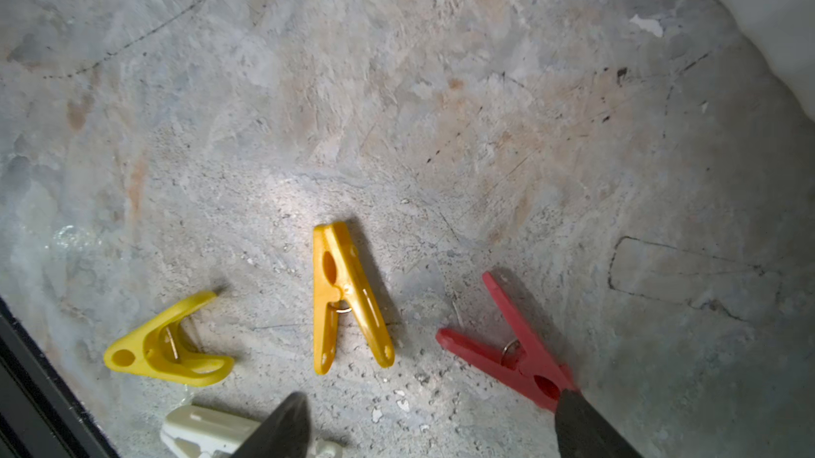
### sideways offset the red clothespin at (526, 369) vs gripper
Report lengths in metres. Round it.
Right by 0.04m.

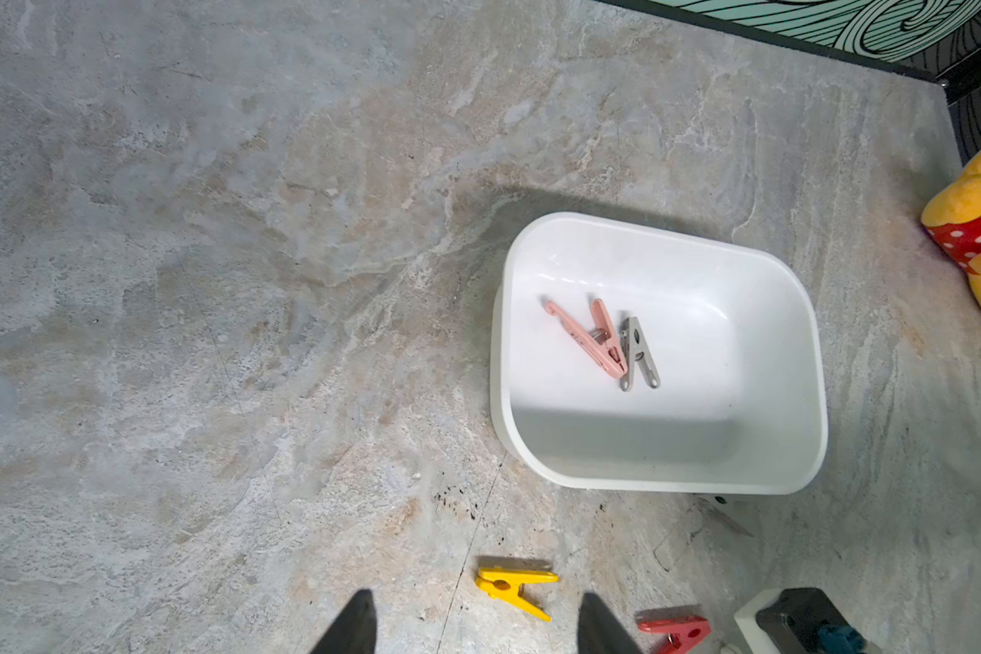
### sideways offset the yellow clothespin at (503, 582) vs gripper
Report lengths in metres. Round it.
Right by 0.02m.

